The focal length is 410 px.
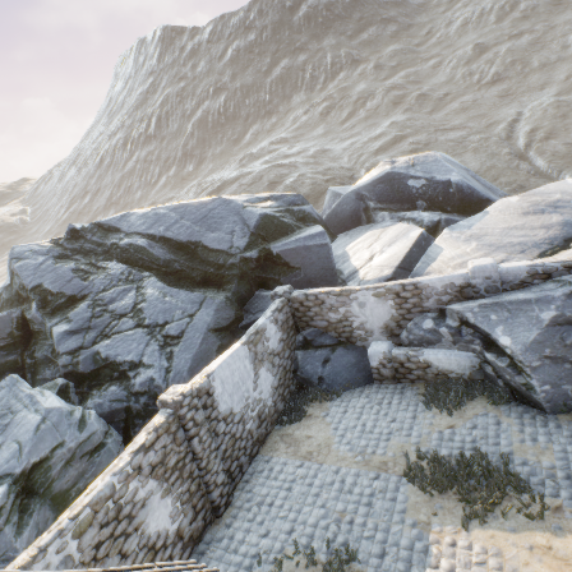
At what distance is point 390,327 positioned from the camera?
44.7ft

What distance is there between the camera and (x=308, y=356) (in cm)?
1425

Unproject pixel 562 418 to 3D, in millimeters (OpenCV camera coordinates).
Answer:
(6504, 3055, 10491)

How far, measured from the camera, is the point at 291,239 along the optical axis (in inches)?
659

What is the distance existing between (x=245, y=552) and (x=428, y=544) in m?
3.74

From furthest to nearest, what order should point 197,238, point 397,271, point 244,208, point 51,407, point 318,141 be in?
point 318,141, point 244,208, point 197,238, point 397,271, point 51,407

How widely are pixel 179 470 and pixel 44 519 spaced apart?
3945mm

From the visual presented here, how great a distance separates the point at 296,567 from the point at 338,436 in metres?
3.70

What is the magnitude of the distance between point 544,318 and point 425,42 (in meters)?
76.7

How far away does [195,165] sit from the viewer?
251 ft

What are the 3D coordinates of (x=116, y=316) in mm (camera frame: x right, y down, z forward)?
(-6272, 1051, 14851)

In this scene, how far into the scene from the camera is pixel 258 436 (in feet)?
39.9

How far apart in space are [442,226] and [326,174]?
23.2 metres

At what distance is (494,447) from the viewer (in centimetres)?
1019

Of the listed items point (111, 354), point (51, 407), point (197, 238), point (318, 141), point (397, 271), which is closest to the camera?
point (51, 407)

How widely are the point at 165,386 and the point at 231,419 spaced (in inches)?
116

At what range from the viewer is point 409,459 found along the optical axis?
10.4 metres

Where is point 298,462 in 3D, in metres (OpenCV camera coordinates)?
(0.27, 4.59, 11.33)

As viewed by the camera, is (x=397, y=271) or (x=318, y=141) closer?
(x=397, y=271)

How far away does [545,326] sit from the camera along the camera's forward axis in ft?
35.0

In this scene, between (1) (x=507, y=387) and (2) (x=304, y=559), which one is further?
(1) (x=507, y=387)

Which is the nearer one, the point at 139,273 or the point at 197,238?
the point at 139,273

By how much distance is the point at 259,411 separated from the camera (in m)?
12.3
